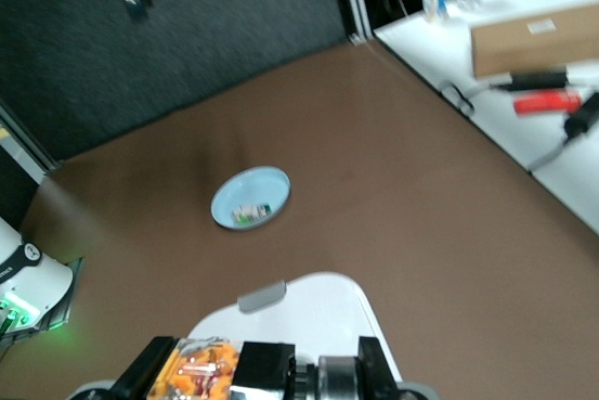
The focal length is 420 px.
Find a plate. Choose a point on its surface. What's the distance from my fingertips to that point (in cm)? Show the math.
Where the fingertips would meet: pixel (268, 356), depth ≈ 16.4 cm
Plate: pixel (254, 196), depth ≈ 93.1 cm
Forward = object depth - fingertip depth = 93.1 - 16.4 = 76.7 cm
Right of the fingertips ≈ -8.3 cm
Down from the fingertips ≈ -7.5 cm
Total distance = √(forward² + right² + down²) = √(76.7² + (-8.3)² + (-7.5)²) = 77.5 cm
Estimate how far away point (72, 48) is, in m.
1.302
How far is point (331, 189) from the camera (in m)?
0.884
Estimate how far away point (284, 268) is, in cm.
76.4
